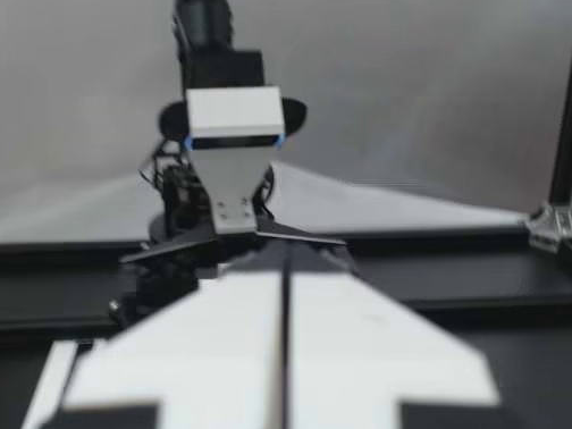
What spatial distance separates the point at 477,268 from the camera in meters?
0.811

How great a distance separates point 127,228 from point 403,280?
0.347m

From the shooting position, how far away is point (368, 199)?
974mm

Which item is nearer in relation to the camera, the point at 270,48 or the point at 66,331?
the point at 66,331

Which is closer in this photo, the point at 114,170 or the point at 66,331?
the point at 66,331

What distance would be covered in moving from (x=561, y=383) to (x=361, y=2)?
1.586 feet

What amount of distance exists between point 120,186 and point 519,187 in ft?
1.697

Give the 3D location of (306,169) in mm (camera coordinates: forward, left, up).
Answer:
(962, -28, 59)

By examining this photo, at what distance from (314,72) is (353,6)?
0.300 ft

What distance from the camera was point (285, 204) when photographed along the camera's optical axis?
3.130ft

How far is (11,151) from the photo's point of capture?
877mm

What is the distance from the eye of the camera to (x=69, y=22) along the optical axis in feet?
2.686

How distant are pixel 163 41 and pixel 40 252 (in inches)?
10.98

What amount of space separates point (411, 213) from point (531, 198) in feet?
0.533

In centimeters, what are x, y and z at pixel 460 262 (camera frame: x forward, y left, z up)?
(82.5, -19.8, -5.5)

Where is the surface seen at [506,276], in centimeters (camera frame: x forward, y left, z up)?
(79.6, -24.3, -6.8)

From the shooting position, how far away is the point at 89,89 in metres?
0.854

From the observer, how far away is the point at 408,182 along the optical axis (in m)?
0.966

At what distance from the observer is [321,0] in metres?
0.856

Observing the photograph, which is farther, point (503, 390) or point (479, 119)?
point (479, 119)

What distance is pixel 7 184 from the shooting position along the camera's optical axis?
894mm
